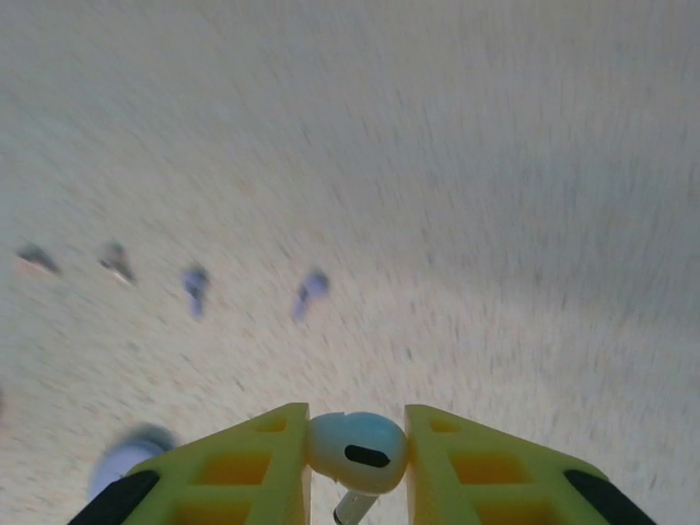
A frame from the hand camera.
Operator: What's the range from the camera to the white earbud near x=357, y=446? Measure in millimetres. Roughly is fine.
Robot: 82 millimetres
Operator: What is the depth value of the spot at x=576, y=163? Measure in millimetres. Roughly is fine.
Robot: 315 millimetres
Operator: Can you tell how far the spot at x=299, y=286 is from the camera? Measure in millimetres. Roughly is fine.
Robot: 300 millimetres
